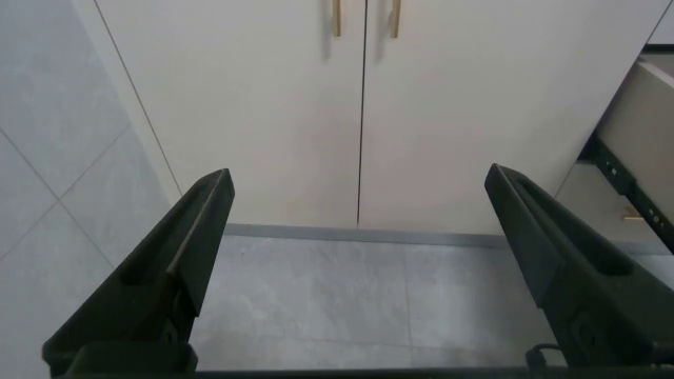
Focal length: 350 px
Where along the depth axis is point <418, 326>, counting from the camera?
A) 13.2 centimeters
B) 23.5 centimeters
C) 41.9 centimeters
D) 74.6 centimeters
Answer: D) 74.6 centimeters
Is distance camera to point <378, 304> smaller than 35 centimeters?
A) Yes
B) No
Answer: B) No
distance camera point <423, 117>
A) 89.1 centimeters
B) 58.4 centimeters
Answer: B) 58.4 centimeters
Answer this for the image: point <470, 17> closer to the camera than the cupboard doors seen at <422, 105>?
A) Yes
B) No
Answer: A) Yes
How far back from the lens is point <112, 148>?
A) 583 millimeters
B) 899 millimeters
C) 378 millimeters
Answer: A) 583 millimeters
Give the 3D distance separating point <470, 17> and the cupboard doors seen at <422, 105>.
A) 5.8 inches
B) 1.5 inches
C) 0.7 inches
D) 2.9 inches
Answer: A) 5.8 inches
